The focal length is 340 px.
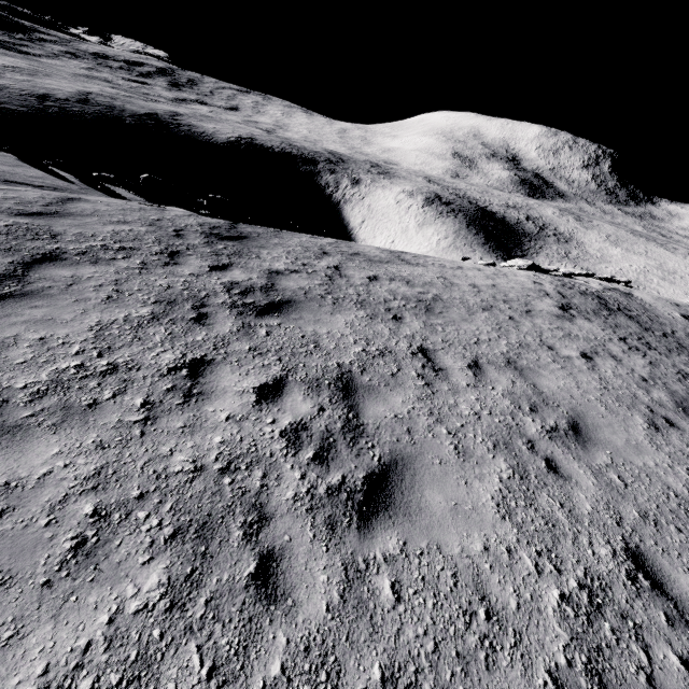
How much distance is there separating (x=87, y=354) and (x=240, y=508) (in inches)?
115

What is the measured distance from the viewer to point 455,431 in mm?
4984

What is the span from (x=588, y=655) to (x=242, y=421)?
391cm

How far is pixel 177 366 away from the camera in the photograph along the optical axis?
182 inches

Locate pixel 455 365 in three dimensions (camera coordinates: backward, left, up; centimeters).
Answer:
(-664, -215, -40)

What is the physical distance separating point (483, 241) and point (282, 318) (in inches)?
3106

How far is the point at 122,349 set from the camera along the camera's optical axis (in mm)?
4641

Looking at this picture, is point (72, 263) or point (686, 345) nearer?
point (72, 263)

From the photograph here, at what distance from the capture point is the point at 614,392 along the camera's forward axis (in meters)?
7.43

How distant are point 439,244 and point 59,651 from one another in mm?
77254

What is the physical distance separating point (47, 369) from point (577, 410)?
818cm

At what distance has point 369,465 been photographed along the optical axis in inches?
160

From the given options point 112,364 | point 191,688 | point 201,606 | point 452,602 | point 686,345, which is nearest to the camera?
point 191,688

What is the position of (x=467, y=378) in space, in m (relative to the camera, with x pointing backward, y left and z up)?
(-6.34, -2.27, -0.62)

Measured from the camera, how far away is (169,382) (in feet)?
14.3

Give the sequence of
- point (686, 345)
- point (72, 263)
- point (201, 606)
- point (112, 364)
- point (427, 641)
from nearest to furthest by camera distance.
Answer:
1. point (201, 606)
2. point (427, 641)
3. point (112, 364)
4. point (72, 263)
5. point (686, 345)

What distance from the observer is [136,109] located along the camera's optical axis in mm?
79188

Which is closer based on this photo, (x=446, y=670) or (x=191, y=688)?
(x=191, y=688)

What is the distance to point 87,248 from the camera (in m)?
6.84

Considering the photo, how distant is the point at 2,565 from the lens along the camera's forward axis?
2451mm

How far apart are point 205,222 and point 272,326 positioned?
19.4ft

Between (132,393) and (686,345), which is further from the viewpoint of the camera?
(686,345)

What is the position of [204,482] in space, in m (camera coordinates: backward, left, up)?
(-3.36, 1.37, -1.35)
